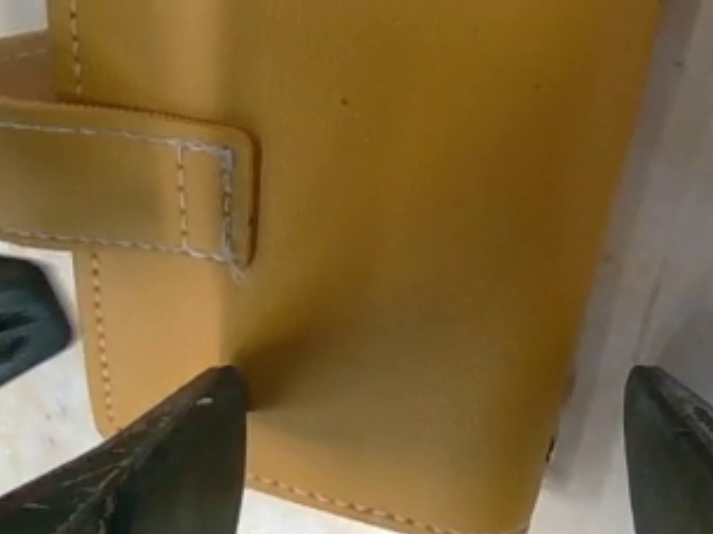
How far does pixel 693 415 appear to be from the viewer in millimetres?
117

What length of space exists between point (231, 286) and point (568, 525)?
0.070 m

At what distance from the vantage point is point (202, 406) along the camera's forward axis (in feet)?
0.412

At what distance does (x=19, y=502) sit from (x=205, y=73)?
0.056m

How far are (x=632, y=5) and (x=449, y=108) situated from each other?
0.082ft

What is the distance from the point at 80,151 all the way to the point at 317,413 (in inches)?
1.96

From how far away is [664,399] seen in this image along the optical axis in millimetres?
123

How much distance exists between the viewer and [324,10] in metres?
0.121

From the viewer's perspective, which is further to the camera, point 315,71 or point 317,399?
point 317,399

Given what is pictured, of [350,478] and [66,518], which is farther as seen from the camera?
[350,478]

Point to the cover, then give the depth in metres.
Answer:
[381, 76], 0.124 metres

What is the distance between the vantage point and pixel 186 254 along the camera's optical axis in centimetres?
13.9

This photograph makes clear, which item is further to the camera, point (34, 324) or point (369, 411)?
point (369, 411)

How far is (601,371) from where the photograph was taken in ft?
0.503

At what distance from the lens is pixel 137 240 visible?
13.9 centimetres

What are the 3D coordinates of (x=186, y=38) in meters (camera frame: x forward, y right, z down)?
(0.126, -0.020, -0.028)

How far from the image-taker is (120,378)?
0.158 meters

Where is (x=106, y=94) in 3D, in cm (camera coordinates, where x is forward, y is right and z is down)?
(13.2, -3.1, -2.2)
